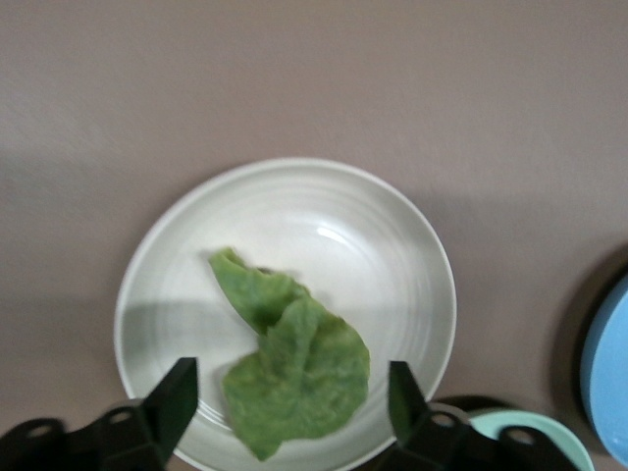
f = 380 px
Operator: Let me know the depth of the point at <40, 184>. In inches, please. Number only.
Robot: 7.9
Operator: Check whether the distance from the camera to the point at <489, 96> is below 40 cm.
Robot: Yes
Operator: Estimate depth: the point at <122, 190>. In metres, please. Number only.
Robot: 0.210
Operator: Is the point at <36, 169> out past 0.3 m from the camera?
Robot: No
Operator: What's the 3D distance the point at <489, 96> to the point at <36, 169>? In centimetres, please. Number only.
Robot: 27.1
